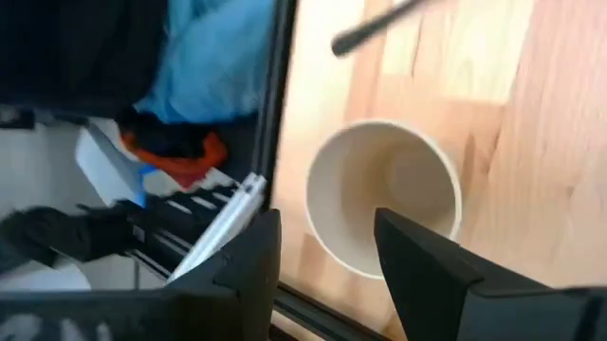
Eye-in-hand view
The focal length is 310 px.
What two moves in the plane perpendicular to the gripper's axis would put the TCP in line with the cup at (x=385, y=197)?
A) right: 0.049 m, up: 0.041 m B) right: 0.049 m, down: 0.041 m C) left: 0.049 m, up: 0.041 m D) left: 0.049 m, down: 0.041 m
B
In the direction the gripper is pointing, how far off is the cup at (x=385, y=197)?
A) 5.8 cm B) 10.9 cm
B
